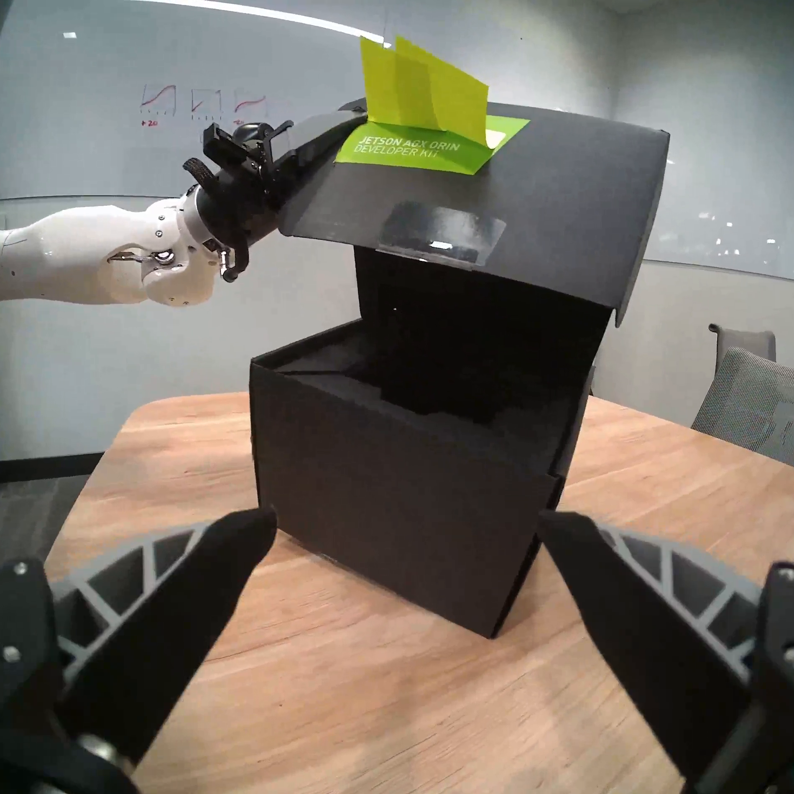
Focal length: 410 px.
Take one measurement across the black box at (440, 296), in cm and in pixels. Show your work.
Physical span ≈ 38.4 cm
Edges: (347, 566), (507, 106)
Apparent span = √((507 − 347)² + (566 − 106)²) = 487 px
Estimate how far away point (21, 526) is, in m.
1.277
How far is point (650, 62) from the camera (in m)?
2.213
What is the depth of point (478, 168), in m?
0.268
